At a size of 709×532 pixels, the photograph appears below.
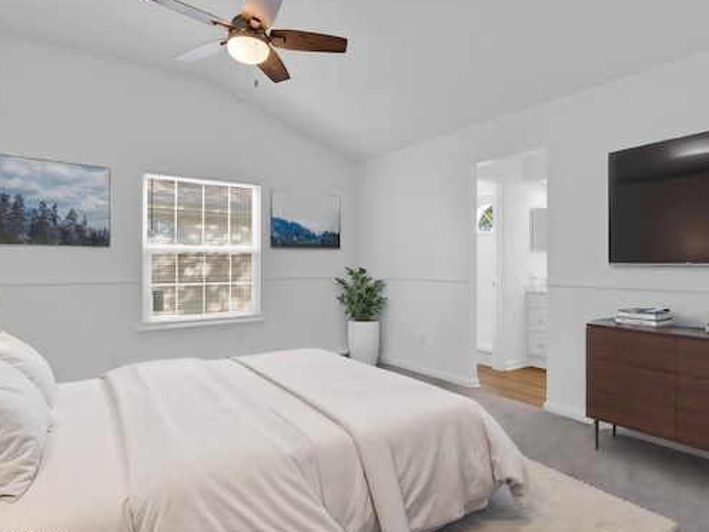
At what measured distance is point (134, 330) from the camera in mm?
4432

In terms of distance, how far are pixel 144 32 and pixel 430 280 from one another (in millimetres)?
3467

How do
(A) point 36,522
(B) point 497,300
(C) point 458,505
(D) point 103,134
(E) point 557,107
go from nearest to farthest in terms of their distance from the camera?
(A) point 36,522
(C) point 458,505
(E) point 557,107
(D) point 103,134
(B) point 497,300

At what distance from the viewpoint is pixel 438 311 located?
481cm

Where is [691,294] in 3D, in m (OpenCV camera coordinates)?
(2.13, 0.18, 2.86)

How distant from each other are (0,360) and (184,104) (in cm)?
337

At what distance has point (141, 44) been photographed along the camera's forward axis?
4.09 m

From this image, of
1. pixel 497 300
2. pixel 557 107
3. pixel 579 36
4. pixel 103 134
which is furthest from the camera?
pixel 497 300

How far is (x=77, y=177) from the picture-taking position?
414 centimetres

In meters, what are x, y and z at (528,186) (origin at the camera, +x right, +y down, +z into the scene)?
(2.05, -0.94, 5.35)

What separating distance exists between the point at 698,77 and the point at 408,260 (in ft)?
9.92

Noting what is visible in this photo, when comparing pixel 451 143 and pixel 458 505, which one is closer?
pixel 458 505

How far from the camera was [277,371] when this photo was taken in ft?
8.68

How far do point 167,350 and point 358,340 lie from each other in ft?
6.71

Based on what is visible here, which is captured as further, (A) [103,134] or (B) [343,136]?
(B) [343,136]

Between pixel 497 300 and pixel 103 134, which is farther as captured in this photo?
pixel 497 300

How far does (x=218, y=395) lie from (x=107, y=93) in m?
3.43

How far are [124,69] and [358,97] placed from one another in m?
2.20

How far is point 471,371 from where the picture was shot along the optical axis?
449cm

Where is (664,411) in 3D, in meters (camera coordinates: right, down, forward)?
(1.78, 0.84, 2.61)

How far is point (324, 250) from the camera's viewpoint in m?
5.64

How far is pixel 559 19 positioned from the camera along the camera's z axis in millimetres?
2832

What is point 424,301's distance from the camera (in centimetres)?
497
